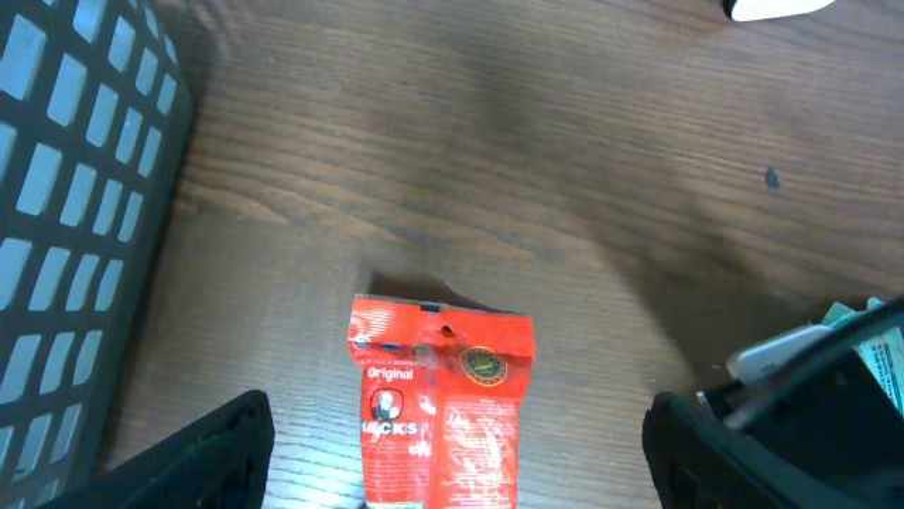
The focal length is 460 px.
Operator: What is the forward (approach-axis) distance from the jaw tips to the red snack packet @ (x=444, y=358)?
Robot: Roughly 13.4 centimetres.
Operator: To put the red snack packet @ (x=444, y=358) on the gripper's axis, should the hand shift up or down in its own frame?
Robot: Down.
